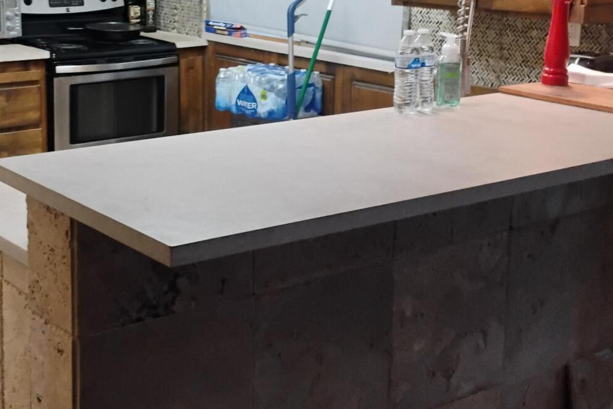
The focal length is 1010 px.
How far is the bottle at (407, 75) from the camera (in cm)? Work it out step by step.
Endpoints: (408, 28), (405, 113)
Actual span ≈ 21.8 cm
Span in pixels = √((408 − 405)² + (113 − 28)²) = 85 px
Depth = focal length × actual span / span in pixels = 1010 × 21.8 / 85 = 259.0 cm
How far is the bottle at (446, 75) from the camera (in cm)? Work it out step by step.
Endpoints: (451, 33), (447, 108)
Actual span ≈ 20.8 cm
Span in pixels = √((451 − 447)² + (108 − 33)²) = 75 px
Depth = focal length × actual span / span in pixels = 1010 × 20.8 / 75 = 280.1 cm
